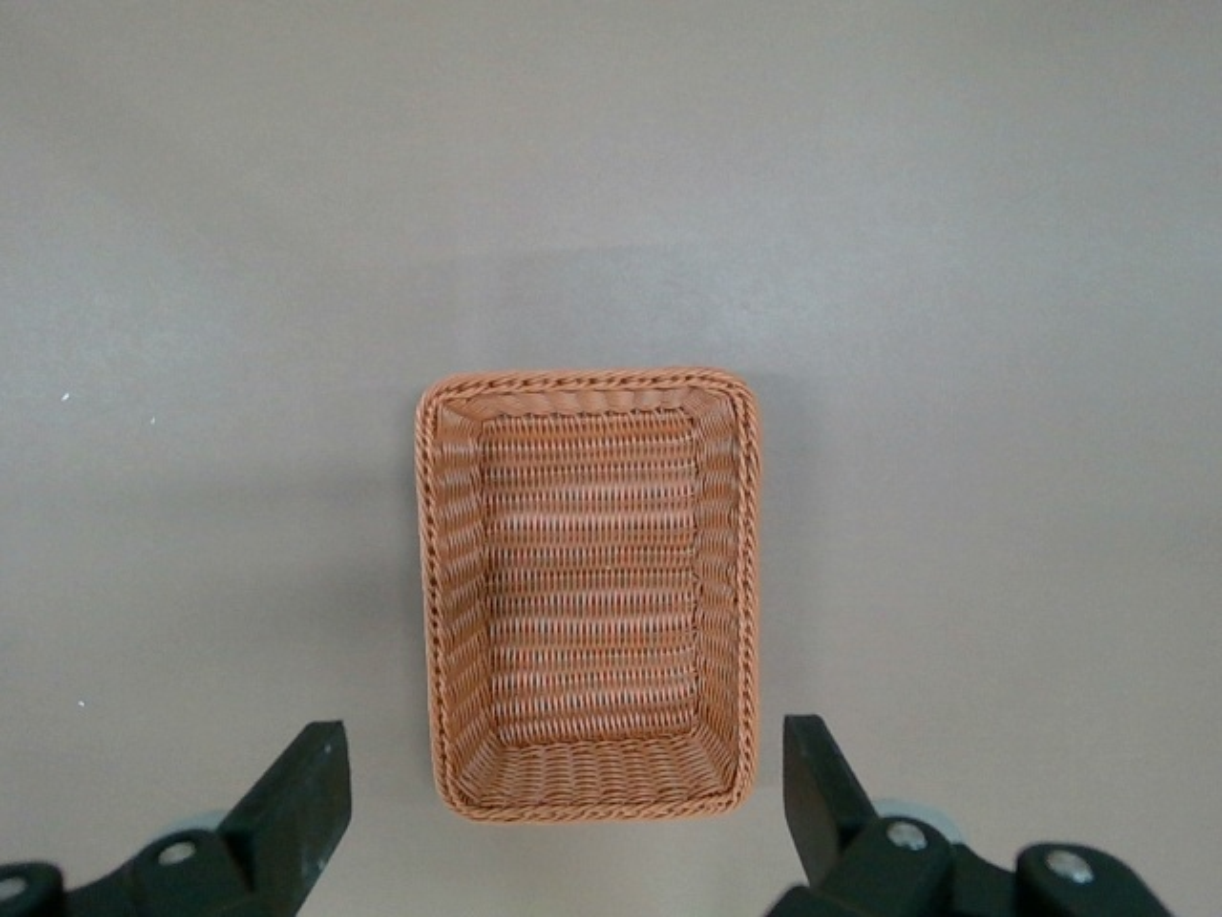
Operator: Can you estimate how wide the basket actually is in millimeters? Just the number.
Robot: 237
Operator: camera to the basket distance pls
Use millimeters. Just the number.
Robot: 589
